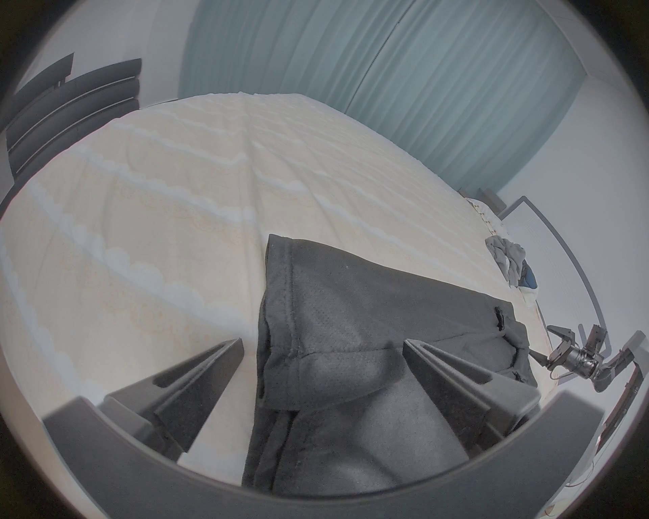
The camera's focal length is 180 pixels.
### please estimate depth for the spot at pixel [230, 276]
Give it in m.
About 0.106 m

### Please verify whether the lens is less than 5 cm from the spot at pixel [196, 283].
No

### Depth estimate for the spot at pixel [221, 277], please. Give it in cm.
About 10.3 cm

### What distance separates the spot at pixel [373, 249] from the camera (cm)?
About 18.8 cm

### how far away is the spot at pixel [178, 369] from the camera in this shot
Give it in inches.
About 1.9 in

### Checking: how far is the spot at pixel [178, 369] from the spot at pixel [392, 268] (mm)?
About 194 mm

